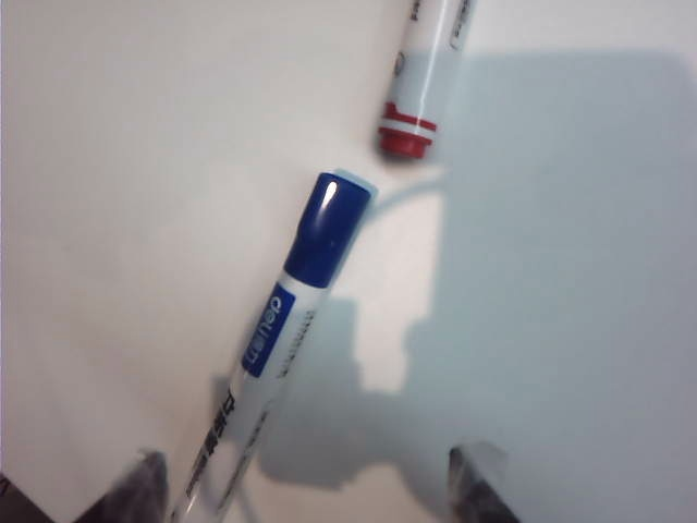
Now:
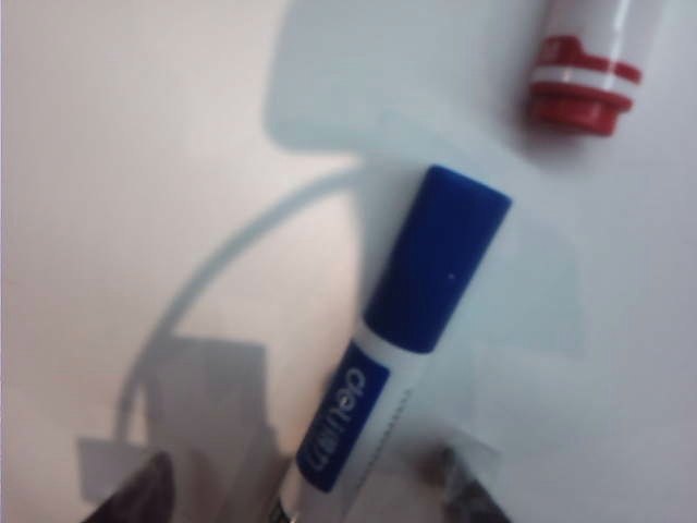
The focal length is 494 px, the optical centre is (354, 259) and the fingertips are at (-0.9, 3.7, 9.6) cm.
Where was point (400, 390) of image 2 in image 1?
[303, 310]
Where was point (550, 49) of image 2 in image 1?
[385, 109]
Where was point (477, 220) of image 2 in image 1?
[348, 204]
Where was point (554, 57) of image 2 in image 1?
[386, 114]
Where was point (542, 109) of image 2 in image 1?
[384, 142]
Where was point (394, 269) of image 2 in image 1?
[301, 236]
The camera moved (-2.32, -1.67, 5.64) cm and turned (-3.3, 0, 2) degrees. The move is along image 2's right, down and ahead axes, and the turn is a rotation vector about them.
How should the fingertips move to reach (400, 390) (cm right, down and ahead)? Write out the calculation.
Same point in image 1: (303, 310)
Lens distortion: small
Without the rotation = (303, 310) rotated by (3.3, 0, -2) degrees = (305, 283)
Shift in y = 283 - 390 = -107 px
Pixels from centre = 283 - 259 = 24 px
Depth = (focal length * move down - pixels from centre * move ahead) / shift = (494 * (-1.67) - 24 * 5.64) / (-107) = (-824.98 - 135.36) / (-107) = -960.34 / (-107) = 9.0 cm
Right of the camera = (x - centre x) * depth / focal length = (400 - 354) * 9.0 / 494 = 0.8 cm
Down from the camera = (y - centre y) * depth / focal length = (390 - 259) * 9.0 / 494 = 2.4 cm
Offset = (right, down, depth) - fingertips = (0.8, 2.4, 9.0) - (-0.9, 3.7, 9.6) = (1.7, -1.3, -0.6) cm
Between the fingers? maybe
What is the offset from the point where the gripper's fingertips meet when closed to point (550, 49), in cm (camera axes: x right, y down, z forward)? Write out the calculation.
Same point in image 1: (385, 109)
Lens distortion: small
Without the rotation = (385, 109) rotated by (3.3, 0, -2) degrees = (380, 76)
Shift in x = 380 - 550 = -170 px
Pixels from centre = 380 - 354 = 26 px
Depth = (focal length * move right - pixels from centre * move ahead) / shift = (494 * (-2.32) - 26 * 5.64) / (-170) = (-1146.08 - 146.64) / (-170) = -1292.72 / (-170) = 7.6 cm
Right of the camera = (x - centre x) * depth / focal length = (550 - 354) * 7.6 / 494 = 3.0 cm
Down from the camera = (y - centre y) * depth / focal length = (49 - 259) * 7.6 / 494 = -3.2 cm
Offset = (right, down, depth) - fingertips = (3.0, -3.2, 7.6) - (-0.9, 3.7, 9.6) = (3.9, -6.9, -2.0) cm
Between the fingers? no
